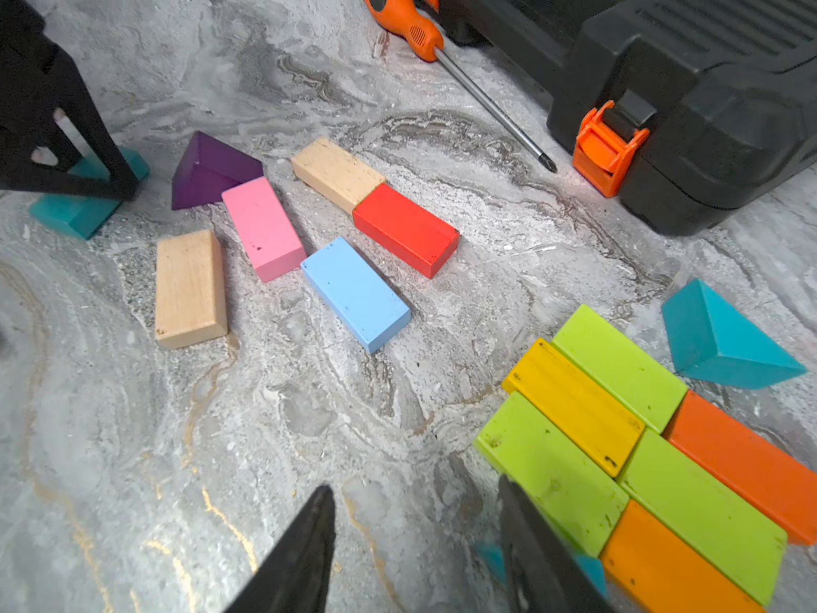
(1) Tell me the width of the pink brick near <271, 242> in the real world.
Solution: 28 mm
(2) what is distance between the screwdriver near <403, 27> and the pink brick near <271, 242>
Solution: 231 mm
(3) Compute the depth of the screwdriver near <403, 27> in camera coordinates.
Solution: 305 mm
